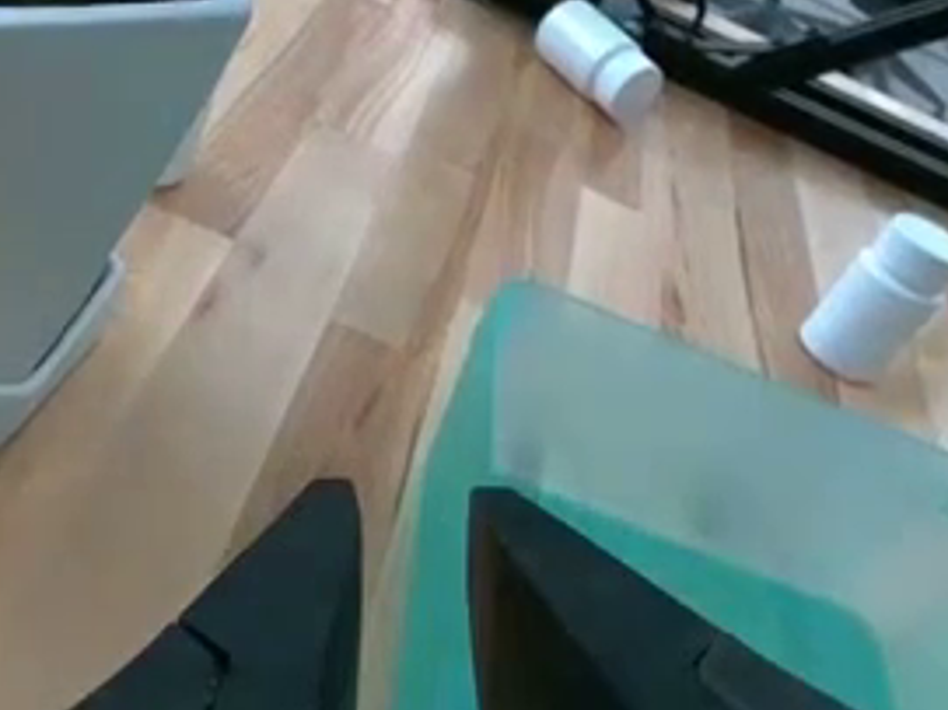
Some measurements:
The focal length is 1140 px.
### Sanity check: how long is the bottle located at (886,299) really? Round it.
8 cm

